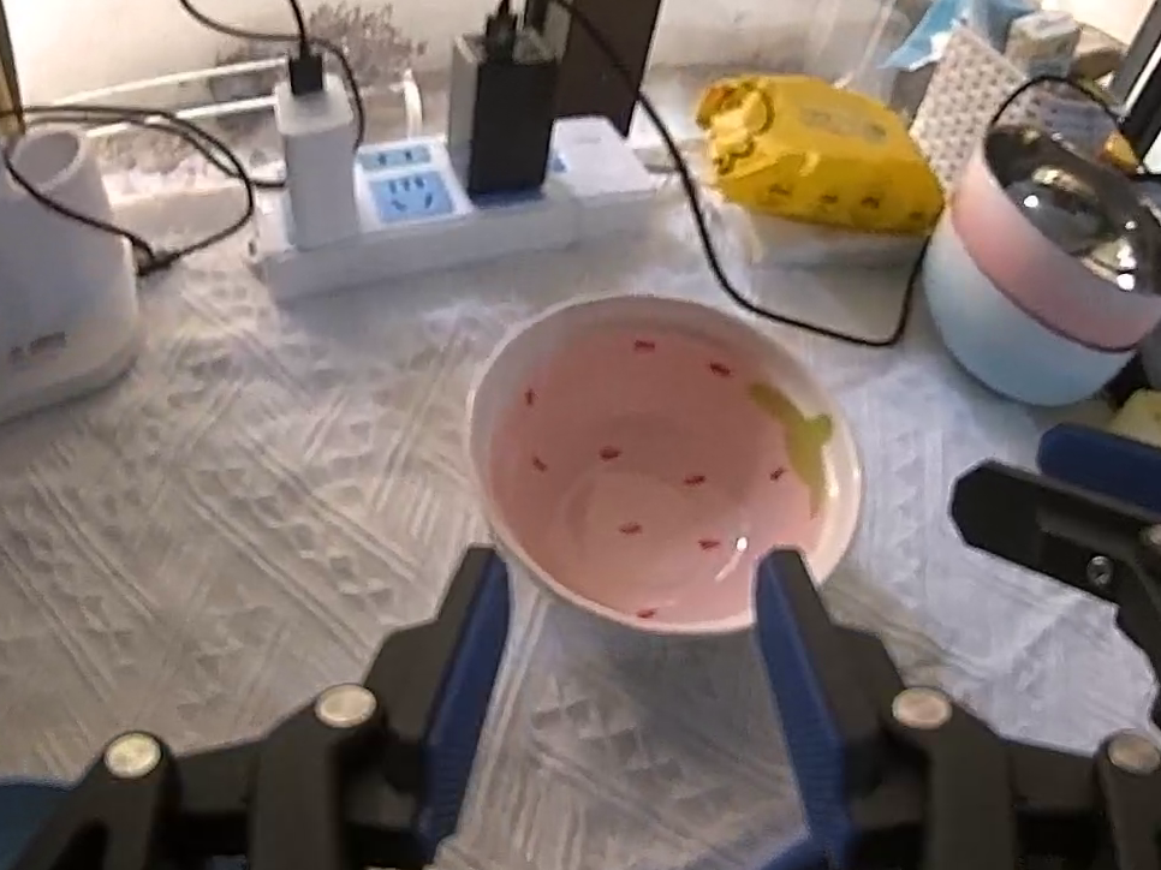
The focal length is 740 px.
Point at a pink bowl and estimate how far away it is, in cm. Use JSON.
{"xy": [647, 442], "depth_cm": 26.8}
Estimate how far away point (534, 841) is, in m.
0.18
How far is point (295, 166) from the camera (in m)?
0.25
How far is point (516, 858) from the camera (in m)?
0.18
